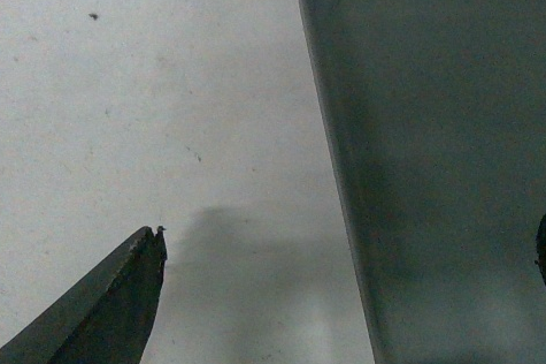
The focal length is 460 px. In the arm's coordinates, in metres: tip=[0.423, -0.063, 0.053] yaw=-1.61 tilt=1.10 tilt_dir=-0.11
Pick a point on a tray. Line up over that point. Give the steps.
Tray: at (487, 57)
Where the gripper would land: (329, 261)
Offset right in the picture: about 0.059 m
Offset up in the picture: about 0.070 m
Picture right, in the arm's axes = (cos(yaw), sin(yaw)) = (cos(-1.61), sin(-1.61)) = (-0.039, -0.999)
Picture up, in the arm's axes = (-sin(yaw), cos(yaw)) = (0.999, -0.039)
Move = offset right * picture right + offset up * picture up = 0.059 * (-0.039, -0.999) + 0.070 * (0.999, -0.039) = (0.068, -0.062) m
New position = tip + move = (0.423, -0.063) + (0.068, -0.062) = (0.491, -0.125) m
Length of the move = sqrt(0.068^2 + (-0.062)^2) = 0.092 m
Lined up before moving (within 0.02 m)? 0.092 >= 0.02, so no
